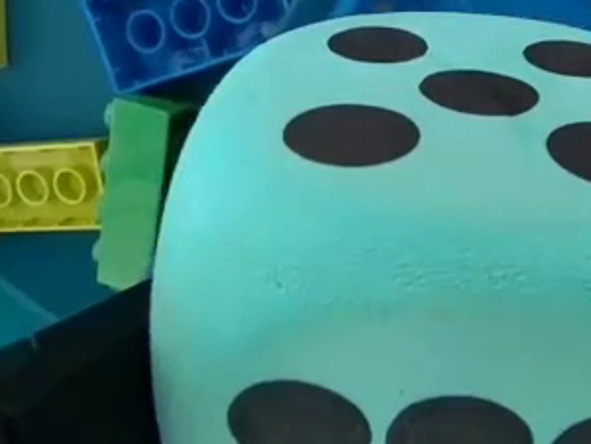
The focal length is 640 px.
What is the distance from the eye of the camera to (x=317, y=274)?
72mm

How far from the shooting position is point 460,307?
2.71 inches

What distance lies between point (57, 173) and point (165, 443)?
0.17 metres

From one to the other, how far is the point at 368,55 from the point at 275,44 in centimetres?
1.6

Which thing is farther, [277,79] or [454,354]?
[277,79]

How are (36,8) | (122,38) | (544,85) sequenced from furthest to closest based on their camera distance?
1. (36,8)
2. (122,38)
3. (544,85)

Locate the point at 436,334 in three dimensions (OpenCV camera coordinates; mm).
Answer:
(16, 13, 70)

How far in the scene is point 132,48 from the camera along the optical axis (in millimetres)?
209

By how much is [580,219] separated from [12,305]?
260mm

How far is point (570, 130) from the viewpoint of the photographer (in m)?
0.08

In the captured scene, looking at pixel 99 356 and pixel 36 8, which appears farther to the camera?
pixel 36 8

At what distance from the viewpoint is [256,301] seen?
74mm

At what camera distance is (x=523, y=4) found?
176 mm

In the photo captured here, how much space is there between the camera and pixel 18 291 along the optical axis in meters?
0.28

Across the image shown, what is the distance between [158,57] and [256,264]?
0.484ft

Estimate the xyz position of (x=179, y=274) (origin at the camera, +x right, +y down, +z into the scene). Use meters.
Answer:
(-0.013, 0.006, 0.080)

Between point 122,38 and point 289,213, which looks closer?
point 289,213

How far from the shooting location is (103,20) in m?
0.20

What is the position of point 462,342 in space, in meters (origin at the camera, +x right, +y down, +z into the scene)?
(0.019, 0.013, 0.070)

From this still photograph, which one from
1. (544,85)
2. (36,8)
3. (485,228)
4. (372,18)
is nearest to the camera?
(485,228)

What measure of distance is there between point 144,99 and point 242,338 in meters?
0.14

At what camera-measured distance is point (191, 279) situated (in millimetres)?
78

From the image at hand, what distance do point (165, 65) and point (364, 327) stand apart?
0.504ft
